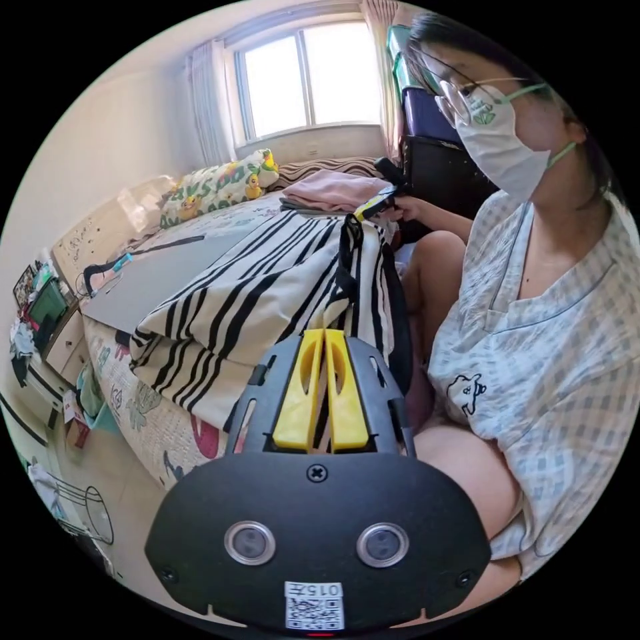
Query: Point to the pink garment, then give the depth in centimeters. Format: JSON
Result: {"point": [333, 187], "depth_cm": 75.2}
Query: Give a pixel on a grey board, and its distance along the optical axis in centimeters. Format: JSON
Result: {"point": [160, 280], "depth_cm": 51.9}
Query: Any idea how far pixel [194, 193] is from pixel [245, 309] in centimeters? Format: JSON
Result: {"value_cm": 208.5}
